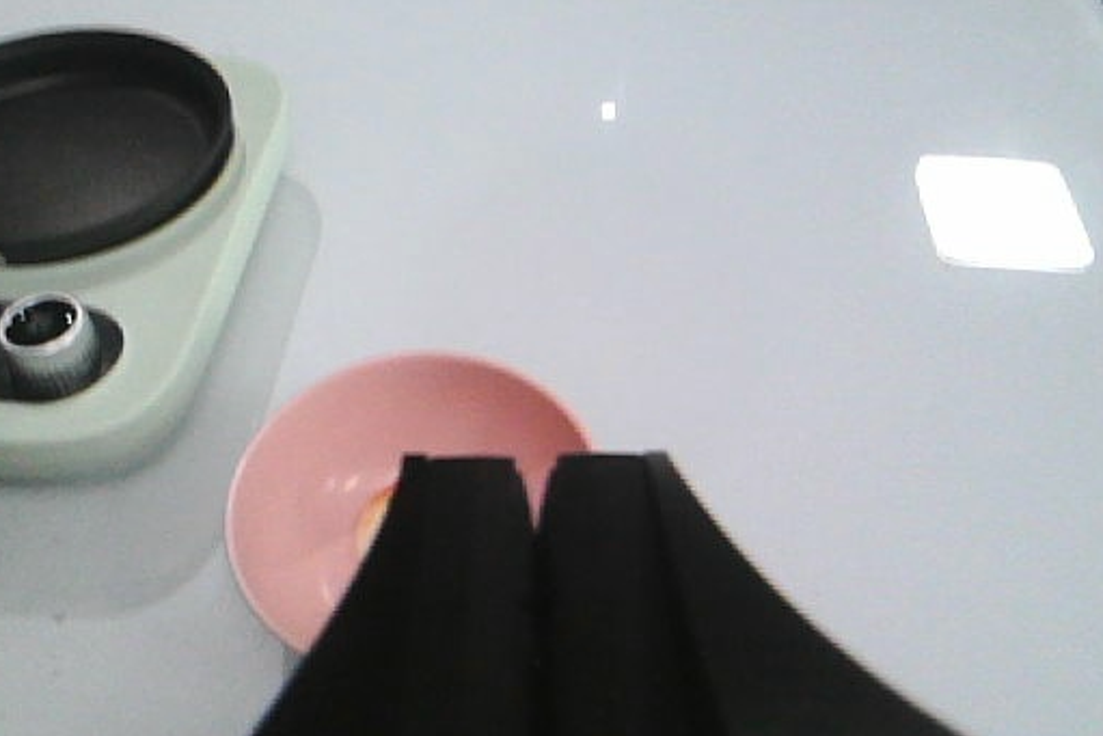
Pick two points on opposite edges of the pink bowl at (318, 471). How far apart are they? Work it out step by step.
True span ≈ 13.0 cm
Edge pixels: (233, 562), (535, 385)
Apparent span = √((535 - 233)² + (562 - 385)²) = 350 px
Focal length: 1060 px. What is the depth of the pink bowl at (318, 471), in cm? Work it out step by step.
Distance = focal length · true span / apparent span = 1060 · 13.0 / 350 = 39.4 cm
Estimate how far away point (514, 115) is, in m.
0.642
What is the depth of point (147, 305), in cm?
44.6
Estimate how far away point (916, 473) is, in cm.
46.8
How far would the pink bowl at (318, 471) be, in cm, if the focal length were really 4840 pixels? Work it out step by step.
Distance = focal length · true span / apparent span = 4840 · 13.0 / 350 = 179.8 cm
